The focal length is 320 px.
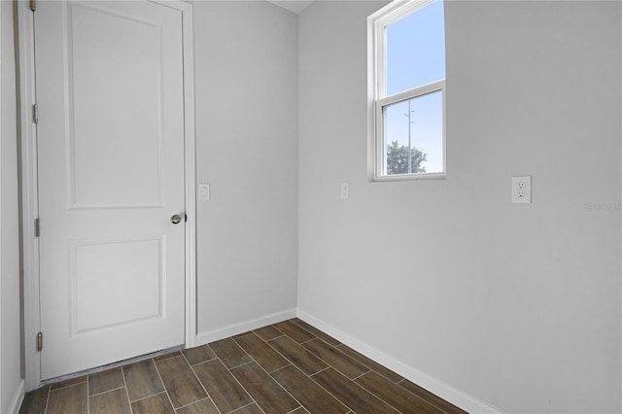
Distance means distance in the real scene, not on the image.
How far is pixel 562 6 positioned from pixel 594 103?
43 cm

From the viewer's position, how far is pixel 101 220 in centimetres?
203

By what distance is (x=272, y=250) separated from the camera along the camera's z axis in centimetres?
279

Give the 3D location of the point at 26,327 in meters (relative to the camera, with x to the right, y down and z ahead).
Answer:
(-1.59, 0.68, 1.81)

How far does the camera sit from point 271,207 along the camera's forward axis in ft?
9.11

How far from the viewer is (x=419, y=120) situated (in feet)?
6.60

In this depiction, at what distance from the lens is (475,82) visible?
1630 mm

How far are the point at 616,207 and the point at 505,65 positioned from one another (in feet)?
2.50

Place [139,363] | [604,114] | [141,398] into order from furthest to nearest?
[139,363] > [141,398] > [604,114]

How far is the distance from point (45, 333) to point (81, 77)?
152 cm

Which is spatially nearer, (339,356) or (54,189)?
(54,189)

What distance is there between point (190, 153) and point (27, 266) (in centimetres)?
114

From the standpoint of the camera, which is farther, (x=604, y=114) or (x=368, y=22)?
(x=368, y=22)

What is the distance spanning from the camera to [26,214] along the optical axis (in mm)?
1788

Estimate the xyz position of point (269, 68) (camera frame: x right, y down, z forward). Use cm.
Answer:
(-35, -117, 274)

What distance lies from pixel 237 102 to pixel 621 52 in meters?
2.22

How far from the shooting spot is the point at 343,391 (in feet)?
6.08

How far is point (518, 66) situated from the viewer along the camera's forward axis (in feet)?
4.82

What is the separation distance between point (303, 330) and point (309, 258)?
59 centimetres

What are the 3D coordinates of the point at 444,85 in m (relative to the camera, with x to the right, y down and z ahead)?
(0.75, -0.69, 1.82)

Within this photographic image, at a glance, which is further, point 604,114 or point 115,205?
point 115,205

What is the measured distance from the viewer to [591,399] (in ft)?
4.24

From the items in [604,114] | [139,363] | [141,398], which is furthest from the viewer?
[139,363]
